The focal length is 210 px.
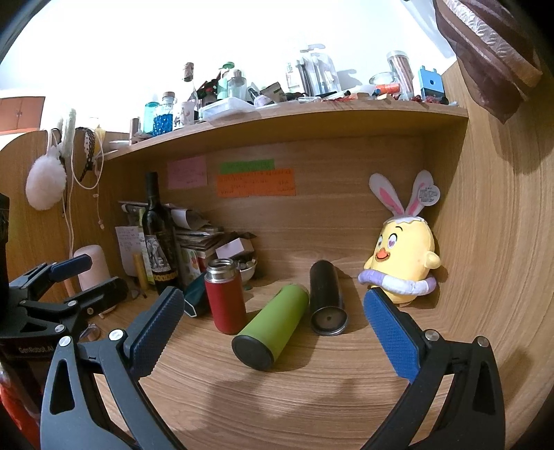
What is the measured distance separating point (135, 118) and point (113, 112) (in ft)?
1.860

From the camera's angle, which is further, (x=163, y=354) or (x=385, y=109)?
(x=163, y=354)

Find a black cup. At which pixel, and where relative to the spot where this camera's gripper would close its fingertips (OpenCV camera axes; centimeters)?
(326, 302), offset (8.8, 8.2, 19.8)

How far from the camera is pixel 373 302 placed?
9.8cm

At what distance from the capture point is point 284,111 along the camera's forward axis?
26.6cm

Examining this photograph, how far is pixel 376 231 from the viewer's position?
18.97 inches

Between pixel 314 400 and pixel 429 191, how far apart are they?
426 mm

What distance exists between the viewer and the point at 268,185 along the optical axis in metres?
0.528

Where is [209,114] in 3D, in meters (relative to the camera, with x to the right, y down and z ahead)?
(-0.095, -0.174, 0.278)

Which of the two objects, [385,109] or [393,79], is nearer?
[385,109]

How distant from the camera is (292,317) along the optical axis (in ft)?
1.046

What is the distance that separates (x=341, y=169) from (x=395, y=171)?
137mm

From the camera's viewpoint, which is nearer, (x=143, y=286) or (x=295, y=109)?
(x=295, y=109)

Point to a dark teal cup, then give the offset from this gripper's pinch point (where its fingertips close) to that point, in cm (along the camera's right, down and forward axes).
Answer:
[194,298], offset (-15.2, 9.7, 25.1)

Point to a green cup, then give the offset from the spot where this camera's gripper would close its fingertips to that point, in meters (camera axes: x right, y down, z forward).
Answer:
[272, 328], offset (-0.001, 0.102, 0.148)

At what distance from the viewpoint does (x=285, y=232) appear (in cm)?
54.7

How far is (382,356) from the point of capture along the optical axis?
0.254m

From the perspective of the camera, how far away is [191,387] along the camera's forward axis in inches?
8.73

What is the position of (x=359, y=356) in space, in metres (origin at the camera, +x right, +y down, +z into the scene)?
(0.134, 0.194, 0.265)

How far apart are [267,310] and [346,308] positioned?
0.595 feet
